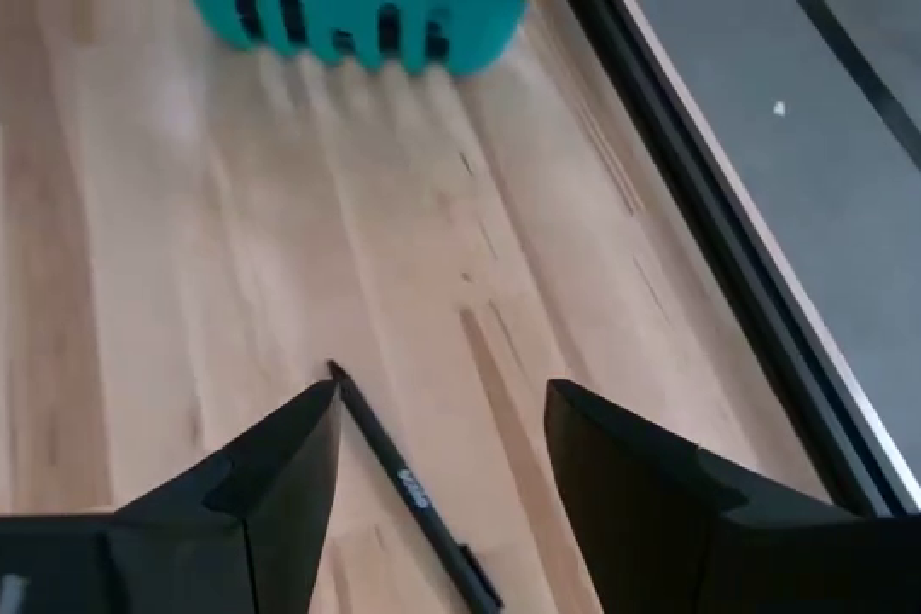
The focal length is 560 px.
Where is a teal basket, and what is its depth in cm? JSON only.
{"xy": [452, 33], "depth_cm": 30.2}
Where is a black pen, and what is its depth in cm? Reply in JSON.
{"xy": [473, 582], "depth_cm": 23.6}
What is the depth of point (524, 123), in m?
0.32
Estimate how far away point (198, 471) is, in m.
0.07
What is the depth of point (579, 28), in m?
0.35
